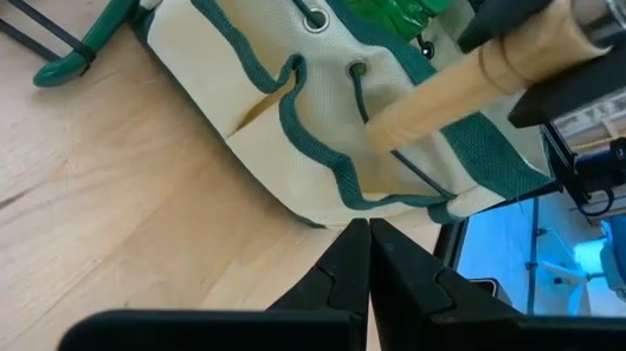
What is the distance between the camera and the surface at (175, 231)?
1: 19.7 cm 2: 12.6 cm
1

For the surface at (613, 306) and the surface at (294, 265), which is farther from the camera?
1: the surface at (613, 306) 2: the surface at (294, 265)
1

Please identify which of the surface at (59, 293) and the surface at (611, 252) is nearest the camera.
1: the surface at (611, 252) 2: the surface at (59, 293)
2

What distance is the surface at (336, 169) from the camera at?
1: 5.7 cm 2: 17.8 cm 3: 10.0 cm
2

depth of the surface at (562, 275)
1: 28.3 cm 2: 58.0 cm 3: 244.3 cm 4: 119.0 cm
3

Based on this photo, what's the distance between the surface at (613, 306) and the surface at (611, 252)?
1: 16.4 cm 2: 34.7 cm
2

